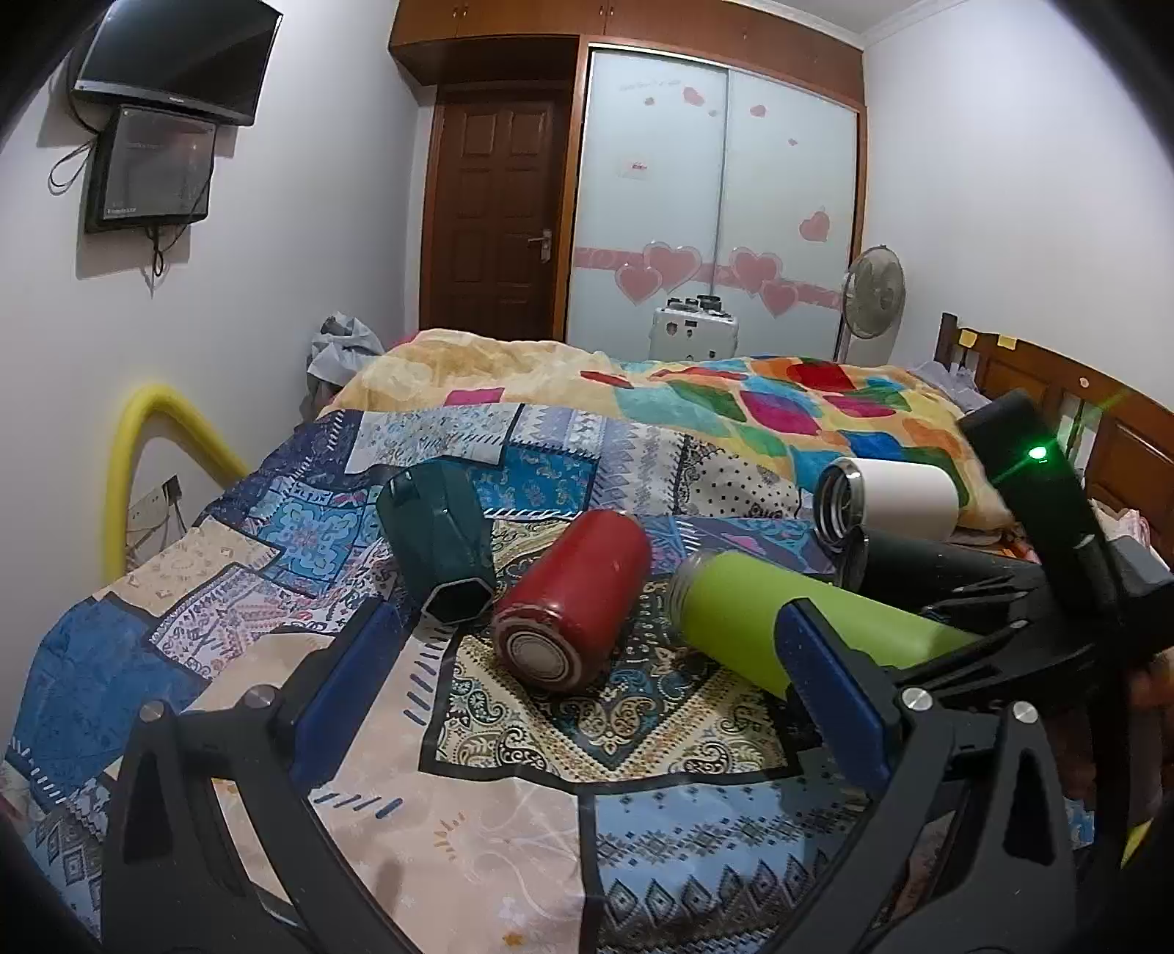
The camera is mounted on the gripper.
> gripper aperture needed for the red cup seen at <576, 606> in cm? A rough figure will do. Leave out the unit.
6
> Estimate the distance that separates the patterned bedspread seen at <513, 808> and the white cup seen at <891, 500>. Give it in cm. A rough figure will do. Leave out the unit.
34
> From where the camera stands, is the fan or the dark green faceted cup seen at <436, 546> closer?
dark green faceted cup
